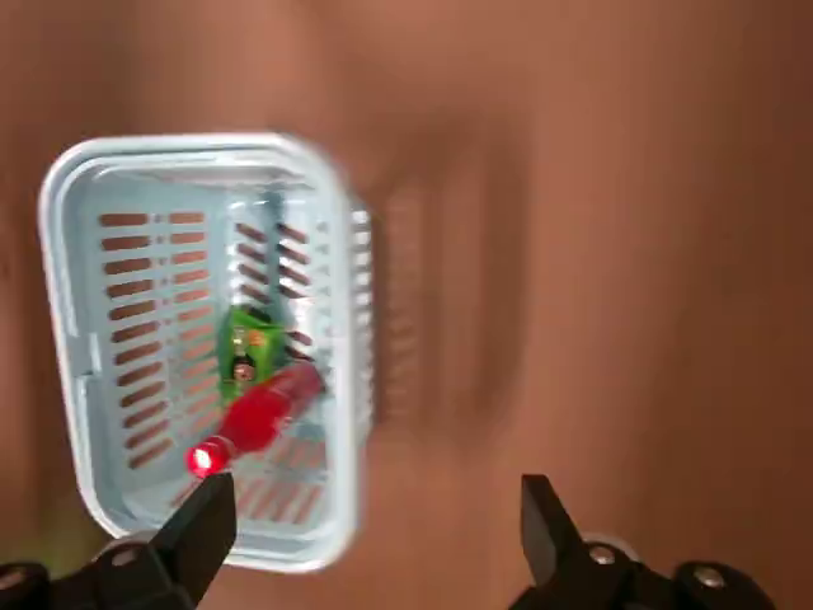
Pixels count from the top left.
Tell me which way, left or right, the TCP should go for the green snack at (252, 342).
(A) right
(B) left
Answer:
(B) left
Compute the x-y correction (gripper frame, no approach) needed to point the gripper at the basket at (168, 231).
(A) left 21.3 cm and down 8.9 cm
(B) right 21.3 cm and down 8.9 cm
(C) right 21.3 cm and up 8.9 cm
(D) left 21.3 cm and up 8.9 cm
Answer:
(D) left 21.3 cm and up 8.9 cm
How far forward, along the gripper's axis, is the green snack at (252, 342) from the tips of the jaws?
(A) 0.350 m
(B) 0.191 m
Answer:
(A) 0.350 m
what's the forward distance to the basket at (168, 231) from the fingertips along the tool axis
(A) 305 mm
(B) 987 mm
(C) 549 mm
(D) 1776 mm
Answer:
(A) 305 mm
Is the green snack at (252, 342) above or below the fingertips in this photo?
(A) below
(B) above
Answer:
(B) above
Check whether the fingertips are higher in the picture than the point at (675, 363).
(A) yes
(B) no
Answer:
(B) no
